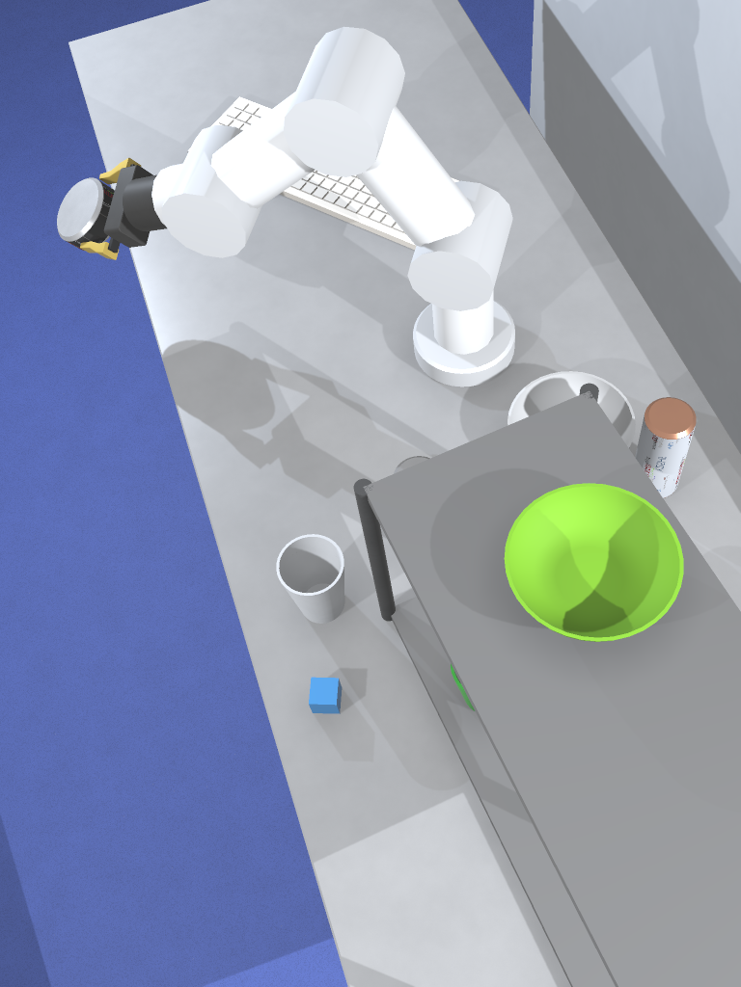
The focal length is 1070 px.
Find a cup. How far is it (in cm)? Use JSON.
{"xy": [314, 573], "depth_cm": 119.0}
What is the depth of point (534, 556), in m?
0.884
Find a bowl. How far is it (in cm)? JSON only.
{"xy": [593, 562], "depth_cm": 88.3}
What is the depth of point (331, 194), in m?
1.492
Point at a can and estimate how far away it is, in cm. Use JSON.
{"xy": [85, 212], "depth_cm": 130.4}
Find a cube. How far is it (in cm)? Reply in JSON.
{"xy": [325, 695], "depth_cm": 111.4}
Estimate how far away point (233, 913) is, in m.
1.836
